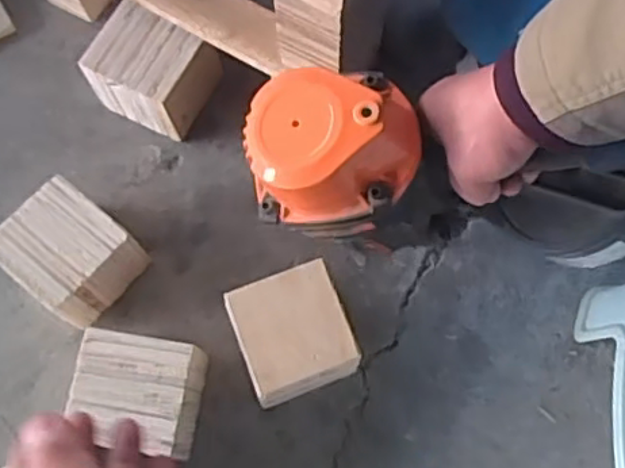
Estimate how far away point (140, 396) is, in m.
0.609
